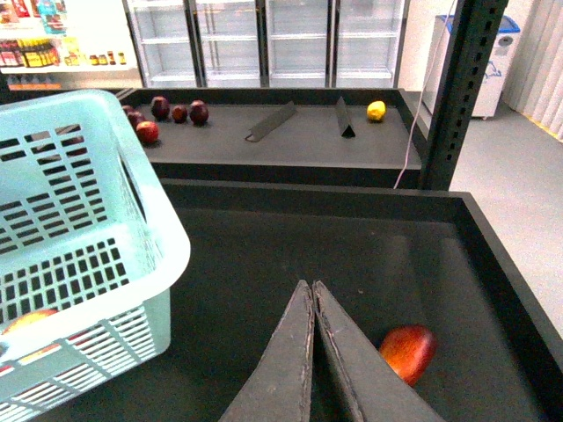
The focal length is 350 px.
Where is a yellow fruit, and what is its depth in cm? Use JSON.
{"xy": [376, 111], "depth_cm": 128.0}
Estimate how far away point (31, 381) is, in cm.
26.1
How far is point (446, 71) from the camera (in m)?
0.673
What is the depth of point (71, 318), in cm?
21.0
